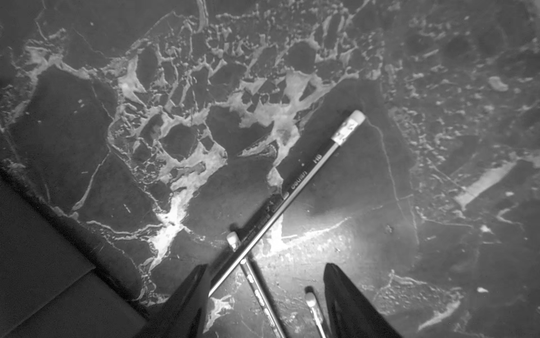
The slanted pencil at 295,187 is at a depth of 11.5cm.
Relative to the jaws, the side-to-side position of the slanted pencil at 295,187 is 1.7cm to the right.
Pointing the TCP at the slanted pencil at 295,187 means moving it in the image up.
